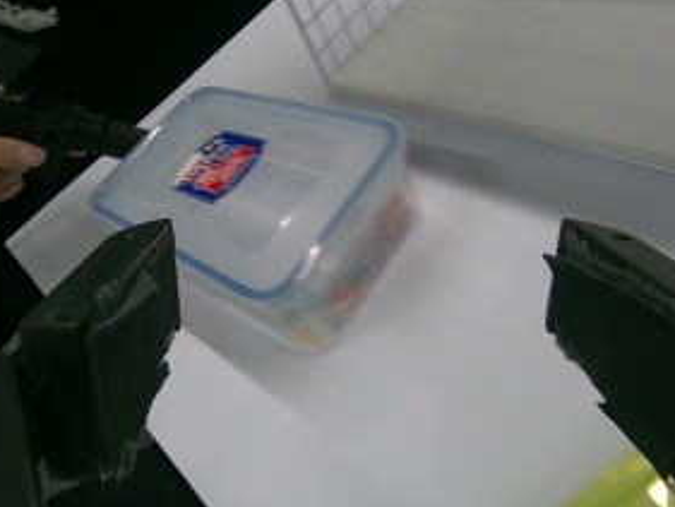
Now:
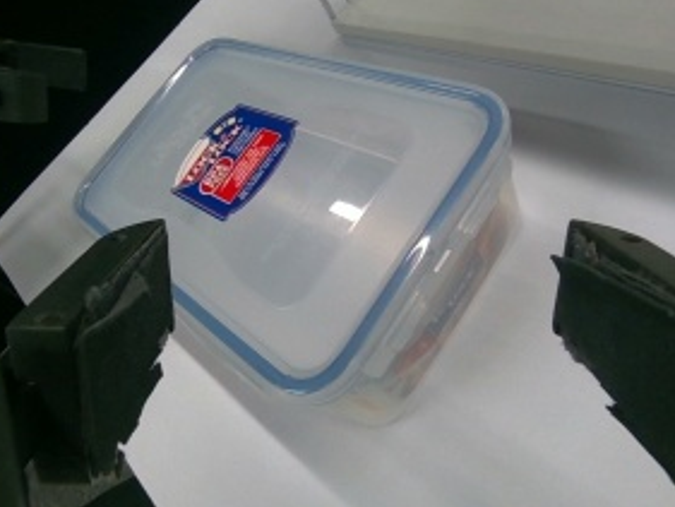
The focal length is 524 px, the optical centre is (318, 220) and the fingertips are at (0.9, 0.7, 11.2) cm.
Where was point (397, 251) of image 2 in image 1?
[326, 220]
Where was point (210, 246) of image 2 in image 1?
[201, 222]
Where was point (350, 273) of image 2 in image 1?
[295, 234]
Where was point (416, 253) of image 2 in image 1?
[340, 219]
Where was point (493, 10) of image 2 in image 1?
[444, 80]
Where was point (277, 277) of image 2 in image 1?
[247, 239]
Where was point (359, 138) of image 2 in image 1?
[306, 151]
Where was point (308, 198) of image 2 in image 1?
[270, 188]
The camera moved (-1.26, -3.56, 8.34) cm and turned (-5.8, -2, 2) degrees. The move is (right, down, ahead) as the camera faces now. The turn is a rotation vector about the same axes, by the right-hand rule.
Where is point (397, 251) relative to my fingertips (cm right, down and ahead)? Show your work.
Same point in image 1: (326, 220)
Lens distortion: small
Without the rotation = (326, 220) rotated by (5.8, 2, -2) degrees = (343, 166)
Shift in y = 166 − 251 = -85 px
Pixels from centre = 166 − 220 = -54 px
Depth = (focal length × move down − pixels from centre × move ahead) / shift = (524 × (-3.56) − (-54) × 8.34) / (-85) = (-1865.44 − (-450.36)) / (-85) = -1415.08 / (-85) = 16.6 cm
Right of the camera = (x − centre x) × depth / focal length = (397 − 318) × 16.6 / 524 = 2.5 cm
Down from the camera = (y − centre y) × depth / focal length = (251 − 220) × 16.6 / 524 = 1.0 cm
Offset = (right, down, depth) − fingertips = (2.5, 1.0, 16.6) − (0.9, 0.7, 11.2) = (1.6, 0.3, 5.4) cm
Would closing now pinch that exact spot? no
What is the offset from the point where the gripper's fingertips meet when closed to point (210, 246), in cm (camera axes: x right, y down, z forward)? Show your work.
Same point in image 1: (201, 222)
Lens distortion: small
Without the rotation = (201, 222) rotated by (5.8, 2, -2) degrees = (219, 173)
Shift in y = 173 − 246 = -73 px
Pixels from centre = 173 − 220 = -47 px
Depth = (focal length × move down − pixels from centre × move ahead) / shift = (524 × (-3.56) − (-47) × 8.34) / (-73) = (-1865.44 − (-391.98)) / (-73) = -1473.46 / (-73) = 20.2 cm
Right of the camera = (x − centre x) × depth / focal length = (210 − 318) × 20.2 / 524 = -4.2 cm
Down from the camera = (y − centre y) × depth / focal length = (246 − 220) × 20.2 / 524 = 1.0 cm
Offset = (right, down, depth) − fingertips = (-4.2, 1.0, 20.2) − (0.9, 0.7, 11.2) = (-5.1, 0.3, 9.0) cm
Would closing now pinch that exact spot? no
